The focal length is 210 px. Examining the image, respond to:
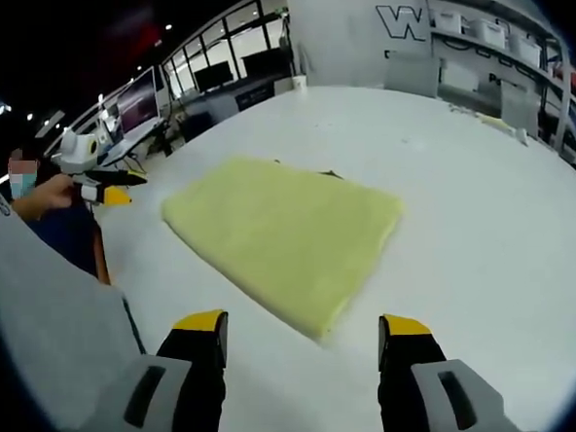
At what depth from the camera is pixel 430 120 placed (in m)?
0.458

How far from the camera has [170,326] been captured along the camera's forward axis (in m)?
0.200

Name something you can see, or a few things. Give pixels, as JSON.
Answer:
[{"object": "grey sleeve", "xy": [46, 329]}]

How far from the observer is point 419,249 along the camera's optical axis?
0.675 feet

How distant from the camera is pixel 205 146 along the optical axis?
603 mm

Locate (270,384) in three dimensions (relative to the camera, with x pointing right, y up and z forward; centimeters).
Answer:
(-1.7, -15.4, 14.2)

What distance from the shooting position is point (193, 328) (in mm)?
81

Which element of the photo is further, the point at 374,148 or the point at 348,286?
the point at 374,148

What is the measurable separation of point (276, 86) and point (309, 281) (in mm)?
2600

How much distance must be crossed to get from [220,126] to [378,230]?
0.728 meters

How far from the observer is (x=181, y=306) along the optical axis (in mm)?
220

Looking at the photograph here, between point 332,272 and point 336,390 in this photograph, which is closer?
point 336,390

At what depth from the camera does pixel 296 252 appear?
9.51 inches

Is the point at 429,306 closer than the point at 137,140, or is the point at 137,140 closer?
the point at 429,306

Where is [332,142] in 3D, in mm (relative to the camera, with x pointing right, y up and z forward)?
(97, 162, 427)

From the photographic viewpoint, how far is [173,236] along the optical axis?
0.318 m

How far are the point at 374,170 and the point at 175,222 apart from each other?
14.47 inches
